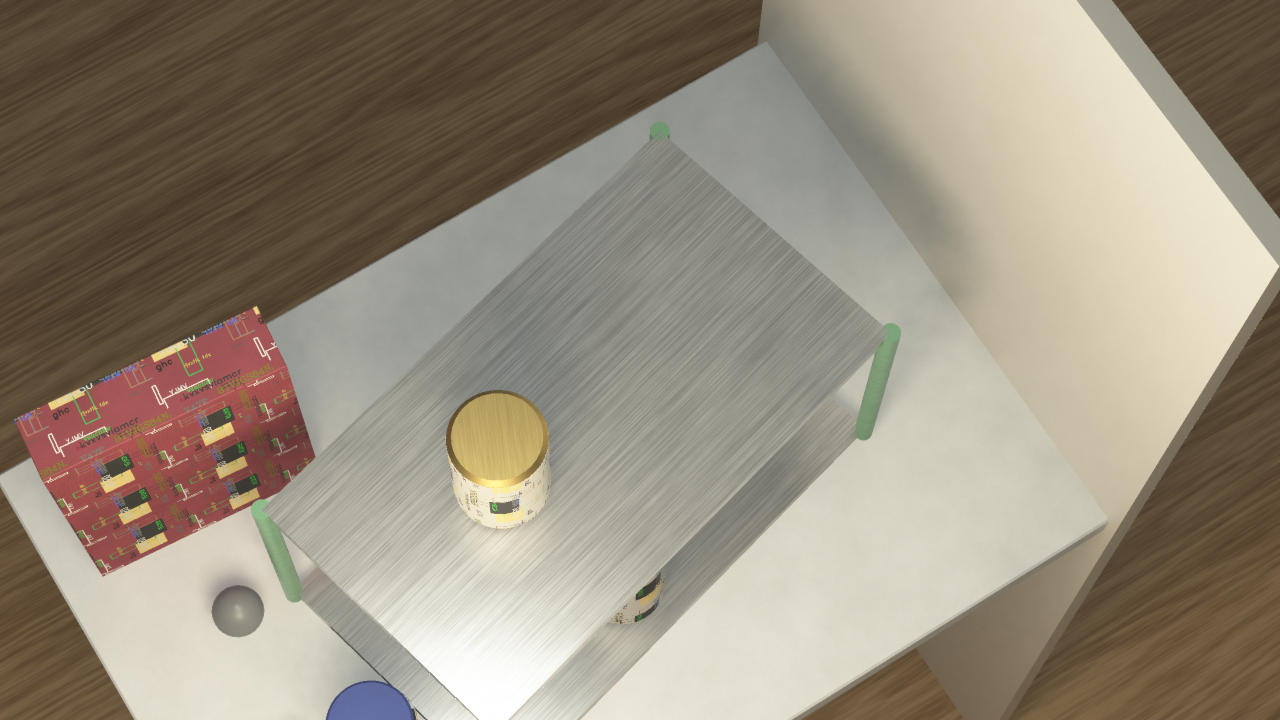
Input: How far is it from the box at (171, 441) over to the spot at (833, 546)? Report lengths in cm. Round it. Number only.
Output: 57
Input: Where along the depth axis is the can at (499, 458), counting from the camera? Report lengths in cm. Round it. Number only.
Output: 195
Input: how far is it the ball at (237, 611) to the can at (499, 458)
Report lengths in cm. Round it. Number only.
Output: 38
Input: Please compute the straight-line distance between the spot at (12, 611) and the spot at (991, 166). Report lengths in cm. Round it. Number only.
Output: 150
